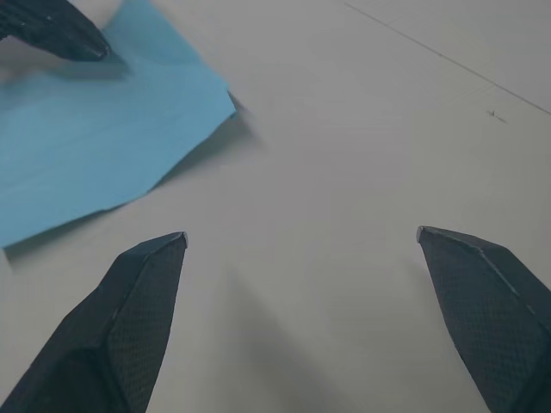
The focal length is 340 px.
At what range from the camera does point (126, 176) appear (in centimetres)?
16.9

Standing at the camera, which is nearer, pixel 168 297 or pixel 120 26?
pixel 168 297

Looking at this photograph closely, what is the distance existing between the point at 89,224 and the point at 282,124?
0.107 metres

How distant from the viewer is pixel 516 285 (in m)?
0.064

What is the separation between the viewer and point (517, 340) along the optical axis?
0.200ft

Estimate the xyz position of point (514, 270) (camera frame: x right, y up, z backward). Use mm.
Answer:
(49, -14, -68)

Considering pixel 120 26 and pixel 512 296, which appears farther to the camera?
pixel 120 26

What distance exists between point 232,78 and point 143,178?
0.270 ft

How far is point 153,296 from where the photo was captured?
0.074 m

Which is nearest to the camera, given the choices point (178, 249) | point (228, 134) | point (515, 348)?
point (515, 348)

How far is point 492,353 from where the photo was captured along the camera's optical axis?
68mm

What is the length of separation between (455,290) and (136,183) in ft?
0.474

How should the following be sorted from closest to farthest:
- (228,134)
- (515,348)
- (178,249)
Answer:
(515,348)
(178,249)
(228,134)

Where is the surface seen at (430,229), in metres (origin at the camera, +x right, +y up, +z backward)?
(0.045, -0.007, -0.098)

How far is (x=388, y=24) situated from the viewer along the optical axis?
22.7cm

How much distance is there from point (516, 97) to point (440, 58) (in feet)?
0.163

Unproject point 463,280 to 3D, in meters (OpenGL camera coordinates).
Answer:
(0.044, -0.018, -0.078)

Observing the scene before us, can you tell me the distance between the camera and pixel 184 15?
9.42 inches

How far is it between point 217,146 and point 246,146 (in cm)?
1.5

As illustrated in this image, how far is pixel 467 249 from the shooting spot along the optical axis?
0.253 feet

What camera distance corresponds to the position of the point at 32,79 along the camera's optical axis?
215 mm

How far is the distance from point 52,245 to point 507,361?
170 mm

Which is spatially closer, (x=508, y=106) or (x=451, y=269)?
(x=451, y=269)
